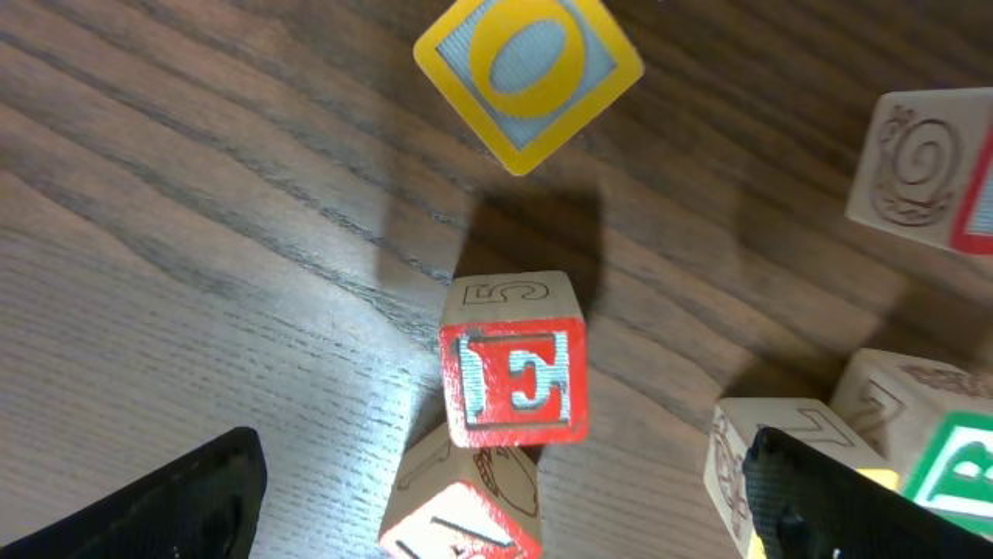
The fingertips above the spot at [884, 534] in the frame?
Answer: Yes.
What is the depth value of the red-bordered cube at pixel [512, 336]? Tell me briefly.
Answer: Estimated at 10.2 cm.
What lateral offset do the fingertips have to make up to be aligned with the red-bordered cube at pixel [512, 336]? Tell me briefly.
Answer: 0.3 cm to the right or so.
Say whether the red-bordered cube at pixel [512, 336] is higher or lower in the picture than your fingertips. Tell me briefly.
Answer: The red-bordered cube at pixel [512, 336] is higher in the picture.
